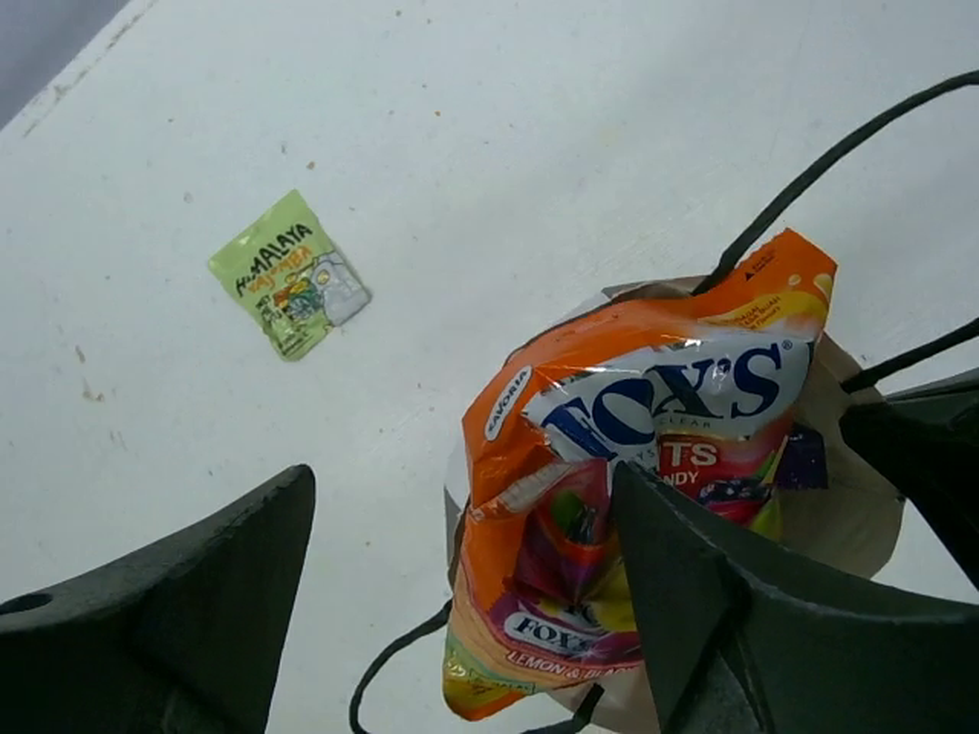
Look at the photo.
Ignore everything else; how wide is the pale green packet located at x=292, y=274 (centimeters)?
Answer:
8.3
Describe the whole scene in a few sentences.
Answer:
A small pale green packet reading "Himalaya" lies on a white, slightly speckled surface. To its right, a crumpled orange Fox's candy bag sits in an open paper bag with dark cord handles. Dark gripper fingers reach in from the bottom of the view, one of them in front of the candy bag.
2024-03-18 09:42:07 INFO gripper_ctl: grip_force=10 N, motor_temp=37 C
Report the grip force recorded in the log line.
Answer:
The recorded grip force is 10 N.
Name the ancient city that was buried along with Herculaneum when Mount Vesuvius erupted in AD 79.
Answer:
Pompeii
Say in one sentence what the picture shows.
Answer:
The picture shows a gripper's view of a small green packet on a white surface beside a paper bag holding an orange Fox's candy bag.
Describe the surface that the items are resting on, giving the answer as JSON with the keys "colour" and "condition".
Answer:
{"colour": "white", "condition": "marked with small brownish specks"}
